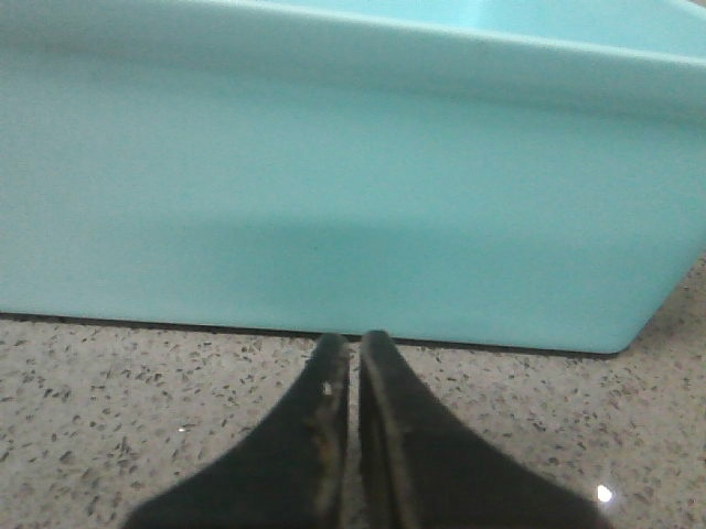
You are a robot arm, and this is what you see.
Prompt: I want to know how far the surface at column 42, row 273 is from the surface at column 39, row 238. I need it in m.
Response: Roughly 0.014 m.

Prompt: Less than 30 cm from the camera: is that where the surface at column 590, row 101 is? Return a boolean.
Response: true

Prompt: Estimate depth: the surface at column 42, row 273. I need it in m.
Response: That's 0.159 m.

